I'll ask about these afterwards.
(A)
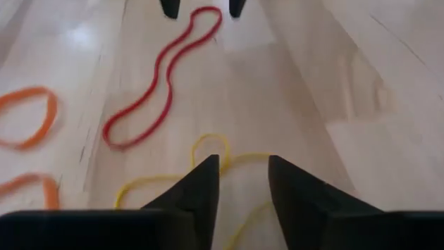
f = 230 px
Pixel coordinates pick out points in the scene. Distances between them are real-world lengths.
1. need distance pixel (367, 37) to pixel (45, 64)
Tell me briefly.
Straight line: 26.8 cm.
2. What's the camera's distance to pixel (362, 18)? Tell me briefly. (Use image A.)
Around 17.7 cm.
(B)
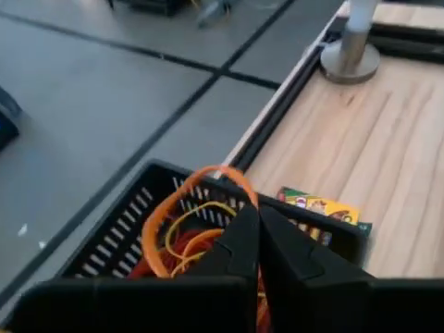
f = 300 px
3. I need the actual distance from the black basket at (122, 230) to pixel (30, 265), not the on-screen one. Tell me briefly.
Roughly 152.5 cm in a straight line.
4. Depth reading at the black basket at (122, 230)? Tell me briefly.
21.5 cm, roughly.
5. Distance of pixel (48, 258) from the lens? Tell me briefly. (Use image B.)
That's 142.3 cm.
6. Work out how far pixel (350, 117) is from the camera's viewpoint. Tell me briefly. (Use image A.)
13.0 cm or so.
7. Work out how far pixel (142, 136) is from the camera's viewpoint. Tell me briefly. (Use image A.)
Close to 14.4 cm.
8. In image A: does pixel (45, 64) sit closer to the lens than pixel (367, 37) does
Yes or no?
No.
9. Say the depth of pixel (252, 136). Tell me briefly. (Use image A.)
It's 13.3 cm away.
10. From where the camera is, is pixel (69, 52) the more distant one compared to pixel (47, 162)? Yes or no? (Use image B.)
Yes.
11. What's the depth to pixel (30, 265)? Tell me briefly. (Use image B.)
Maybe 142.1 cm.
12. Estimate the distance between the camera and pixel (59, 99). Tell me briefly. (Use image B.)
I'd estimate 226.3 cm.
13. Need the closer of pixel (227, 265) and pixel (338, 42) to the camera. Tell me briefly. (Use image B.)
Should be pixel (227, 265).
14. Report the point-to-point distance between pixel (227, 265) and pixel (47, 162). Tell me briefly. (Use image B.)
~208.7 cm
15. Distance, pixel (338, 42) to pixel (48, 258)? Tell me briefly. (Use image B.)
I get 151.3 cm.
